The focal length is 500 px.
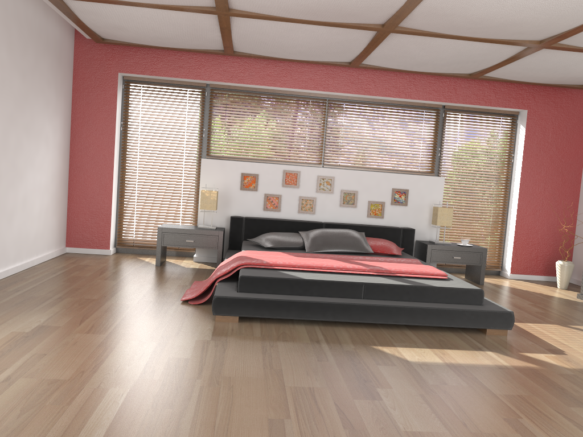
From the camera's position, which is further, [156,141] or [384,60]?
[156,141]

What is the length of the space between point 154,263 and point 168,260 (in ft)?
0.85

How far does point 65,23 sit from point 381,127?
3749 millimetres

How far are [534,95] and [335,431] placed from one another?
5.51 m

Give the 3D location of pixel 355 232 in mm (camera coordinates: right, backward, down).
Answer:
(681, -5369, 148)

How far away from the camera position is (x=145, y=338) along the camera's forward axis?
3.06 meters

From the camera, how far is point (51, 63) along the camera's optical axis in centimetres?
510

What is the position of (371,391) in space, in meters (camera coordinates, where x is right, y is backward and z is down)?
(0.40, -2.52, 0.86)

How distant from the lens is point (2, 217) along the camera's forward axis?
4.29 meters

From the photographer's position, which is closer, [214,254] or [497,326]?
[497,326]

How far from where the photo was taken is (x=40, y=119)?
492cm

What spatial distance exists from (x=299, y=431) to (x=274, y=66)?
4668 mm

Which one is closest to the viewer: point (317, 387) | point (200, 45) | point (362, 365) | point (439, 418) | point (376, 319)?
point (439, 418)

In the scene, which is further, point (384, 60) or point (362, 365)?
point (384, 60)

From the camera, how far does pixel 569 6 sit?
11.3 feet

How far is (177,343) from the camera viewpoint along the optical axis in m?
3.01

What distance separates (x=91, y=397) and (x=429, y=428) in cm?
148

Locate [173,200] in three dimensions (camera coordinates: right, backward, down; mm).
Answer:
(-1432, -6151, -225)

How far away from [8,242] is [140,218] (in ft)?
6.04

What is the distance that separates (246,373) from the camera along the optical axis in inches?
103

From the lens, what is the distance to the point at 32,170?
4.81 m

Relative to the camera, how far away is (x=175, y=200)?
20.1ft

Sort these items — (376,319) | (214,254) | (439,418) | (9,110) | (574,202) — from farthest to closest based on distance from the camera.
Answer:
(574,202)
(214,254)
(9,110)
(376,319)
(439,418)
